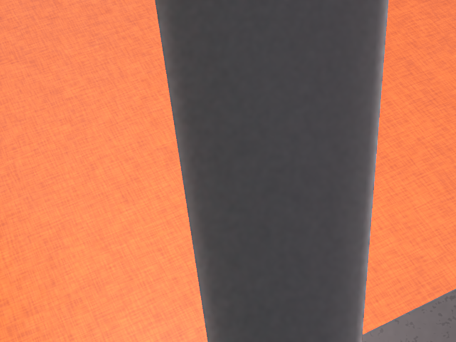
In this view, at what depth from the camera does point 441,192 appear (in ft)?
5.796

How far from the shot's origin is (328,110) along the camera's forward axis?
0.256m

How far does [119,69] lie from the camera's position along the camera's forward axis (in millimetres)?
2034

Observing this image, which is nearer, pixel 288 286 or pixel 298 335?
pixel 288 286

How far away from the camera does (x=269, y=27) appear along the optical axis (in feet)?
0.754

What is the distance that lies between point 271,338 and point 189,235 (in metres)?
1.361

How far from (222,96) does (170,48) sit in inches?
1.04

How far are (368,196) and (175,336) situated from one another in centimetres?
128.0

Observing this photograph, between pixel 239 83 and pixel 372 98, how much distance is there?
0.055m

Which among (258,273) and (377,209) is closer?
(258,273)

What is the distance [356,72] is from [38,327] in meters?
1.415

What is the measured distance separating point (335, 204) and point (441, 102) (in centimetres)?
175.0

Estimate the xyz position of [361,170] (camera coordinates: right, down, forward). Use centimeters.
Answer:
(5.2, 0.0, 29.0)

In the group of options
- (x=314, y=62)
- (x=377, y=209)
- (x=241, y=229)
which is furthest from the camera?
(x=377, y=209)

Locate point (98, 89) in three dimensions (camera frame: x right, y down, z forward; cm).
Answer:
(-34.3, -21.6, 198.6)

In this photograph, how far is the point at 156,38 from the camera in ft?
6.932

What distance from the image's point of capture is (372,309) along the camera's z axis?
1.575 metres

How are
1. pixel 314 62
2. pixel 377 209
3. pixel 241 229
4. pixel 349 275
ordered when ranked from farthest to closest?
1. pixel 377 209
2. pixel 349 275
3. pixel 241 229
4. pixel 314 62

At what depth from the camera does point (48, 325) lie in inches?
61.20

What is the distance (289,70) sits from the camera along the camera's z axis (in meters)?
0.240

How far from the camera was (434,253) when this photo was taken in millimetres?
1661

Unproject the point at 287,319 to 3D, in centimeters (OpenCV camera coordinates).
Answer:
(2.6, 6.5, 32.7)
